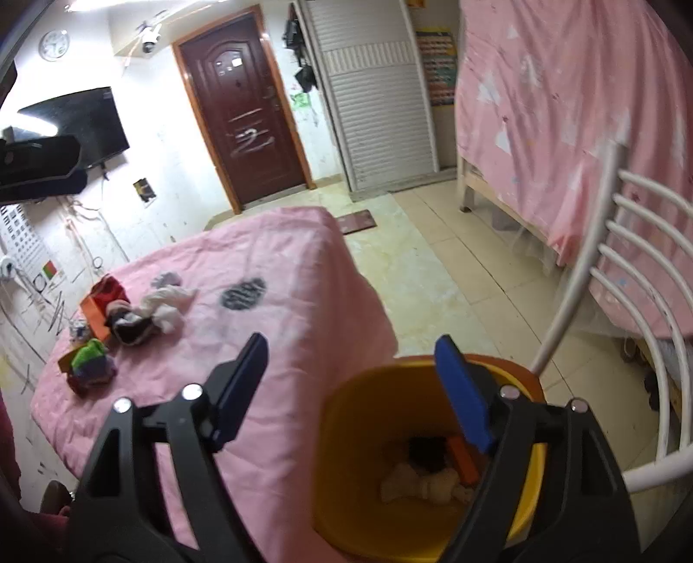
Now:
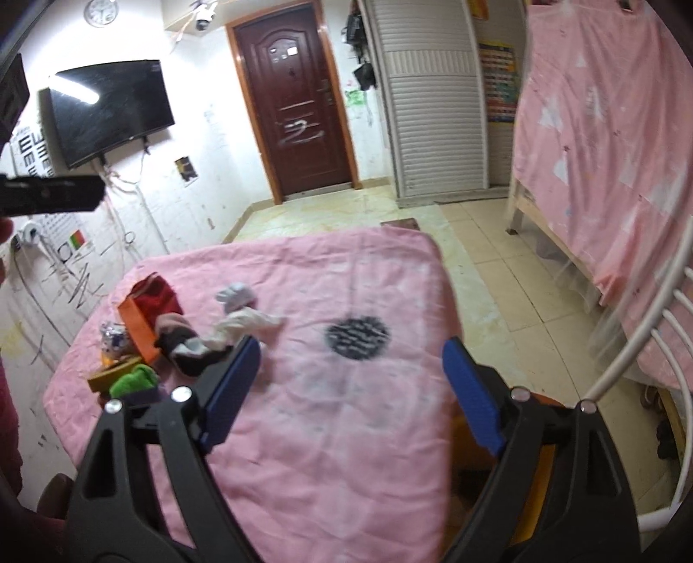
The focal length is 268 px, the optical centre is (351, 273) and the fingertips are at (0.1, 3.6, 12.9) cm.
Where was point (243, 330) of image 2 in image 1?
[164, 301]
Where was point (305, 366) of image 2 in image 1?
[202, 320]
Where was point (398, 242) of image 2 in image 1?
[291, 217]
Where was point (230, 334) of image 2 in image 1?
[153, 304]
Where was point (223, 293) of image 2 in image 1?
[155, 280]
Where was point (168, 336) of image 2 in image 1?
[113, 316]
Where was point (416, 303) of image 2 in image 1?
[293, 261]
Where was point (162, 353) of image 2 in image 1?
[110, 330]
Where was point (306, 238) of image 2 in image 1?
[223, 229]
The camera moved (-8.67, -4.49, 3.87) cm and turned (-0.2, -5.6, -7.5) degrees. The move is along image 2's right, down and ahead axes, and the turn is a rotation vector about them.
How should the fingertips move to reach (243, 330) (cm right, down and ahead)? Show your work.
In image 1: (164, 301)
Lens distortion: too large to triangulate
Depth by eye ≈ 21.2 cm
Right of the camera ≈ -9.2 cm
Down from the camera ≈ 4.9 cm
From the fingertips = (right, down, depth) − fingertips = (-9.2, 4.9, 21.2) − (0.1, 3.6, 12.9) = (-9.3, 1.3, 8.3) cm
If I closed now, would that point be between the fingertips? no
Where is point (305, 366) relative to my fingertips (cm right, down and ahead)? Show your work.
In image 1: (202, 320)
Lens distortion: too large to triangulate
Depth by eye ≈ 19.8 cm
Right of the camera ≈ -3.6 cm
Down from the camera ≈ 7.3 cm
From the fingertips = (right, down, depth) − fingertips = (-3.6, 7.3, 19.8) − (0.1, 3.6, 12.9) = (-3.7, 3.7, 6.9) cm
If I closed now, would that point be between the fingertips? no
